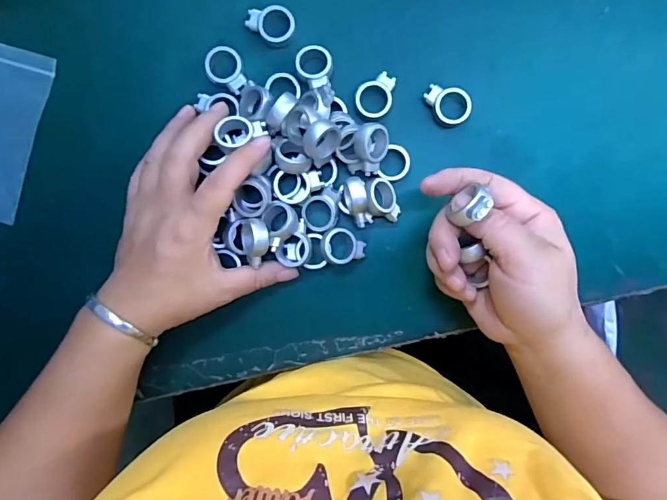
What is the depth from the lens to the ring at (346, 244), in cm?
31.8
